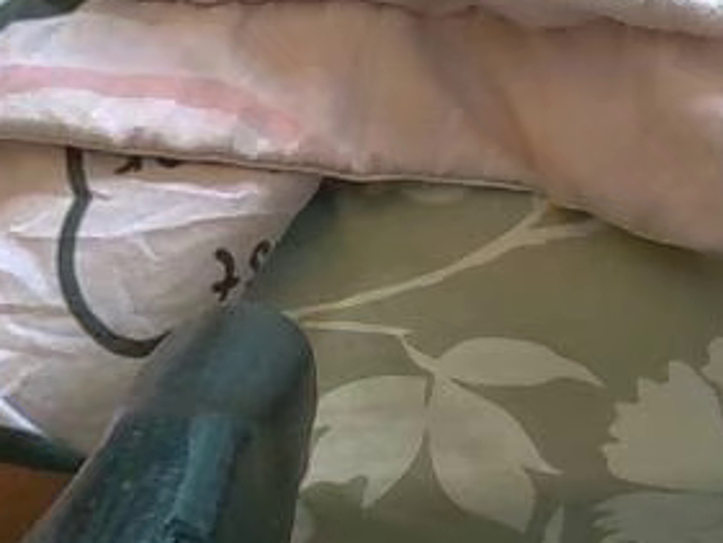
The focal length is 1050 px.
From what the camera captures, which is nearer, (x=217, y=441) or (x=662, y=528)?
(x=217, y=441)

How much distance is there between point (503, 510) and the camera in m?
0.28

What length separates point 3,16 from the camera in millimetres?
291

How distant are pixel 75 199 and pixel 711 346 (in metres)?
0.17

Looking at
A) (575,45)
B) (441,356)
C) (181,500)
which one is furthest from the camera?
(441,356)

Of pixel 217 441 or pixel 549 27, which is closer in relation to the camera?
pixel 217 441

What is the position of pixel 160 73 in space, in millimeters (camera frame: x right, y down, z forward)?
(-53, -52, 282)

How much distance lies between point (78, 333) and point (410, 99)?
0.10 metres

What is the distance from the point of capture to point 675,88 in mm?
235

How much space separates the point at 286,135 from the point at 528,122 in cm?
6.3

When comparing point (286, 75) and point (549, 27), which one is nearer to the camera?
point (549, 27)

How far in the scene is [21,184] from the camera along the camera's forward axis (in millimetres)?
278

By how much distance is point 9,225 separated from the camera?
0.28 meters

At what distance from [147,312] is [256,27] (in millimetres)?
82

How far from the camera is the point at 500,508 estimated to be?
0.929 ft

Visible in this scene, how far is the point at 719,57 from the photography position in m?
0.23

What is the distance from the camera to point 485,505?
28.3cm

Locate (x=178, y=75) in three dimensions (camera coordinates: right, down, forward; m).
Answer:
(-0.048, -0.052, 0.281)

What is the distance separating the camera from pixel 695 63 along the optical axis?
0.23 m

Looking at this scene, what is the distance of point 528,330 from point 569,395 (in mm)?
20

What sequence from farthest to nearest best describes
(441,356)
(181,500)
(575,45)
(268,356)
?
1. (441,356)
2. (575,45)
3. (268,356)
4. (181,500)

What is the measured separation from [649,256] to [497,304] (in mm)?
42

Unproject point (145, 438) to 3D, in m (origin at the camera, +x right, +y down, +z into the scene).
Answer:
(-0.015, 0.011, 0.071)
